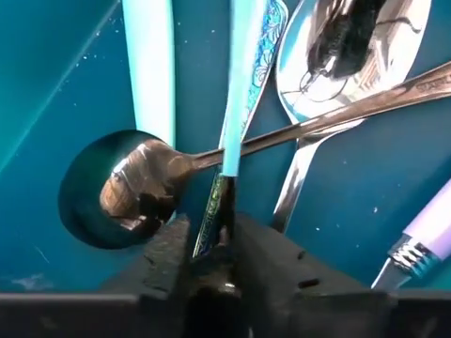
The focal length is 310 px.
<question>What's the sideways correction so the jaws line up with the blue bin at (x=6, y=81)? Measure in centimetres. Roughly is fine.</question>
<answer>Left: 8cm.</answer>
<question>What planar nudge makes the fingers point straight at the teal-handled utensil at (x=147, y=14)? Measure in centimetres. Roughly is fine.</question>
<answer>Left: 2cm and up: 7cm.</answer>
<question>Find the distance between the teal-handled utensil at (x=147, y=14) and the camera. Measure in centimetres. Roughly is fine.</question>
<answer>12cm.</answer>
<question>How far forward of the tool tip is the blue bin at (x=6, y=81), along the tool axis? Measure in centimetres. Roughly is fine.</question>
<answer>3cm.</answer>
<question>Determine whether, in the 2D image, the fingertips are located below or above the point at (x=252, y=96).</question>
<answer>Below.</answer>
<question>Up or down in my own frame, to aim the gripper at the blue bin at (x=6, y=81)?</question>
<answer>Up.</answer>
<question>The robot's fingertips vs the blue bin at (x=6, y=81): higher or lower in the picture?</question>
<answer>Lower.</answer>
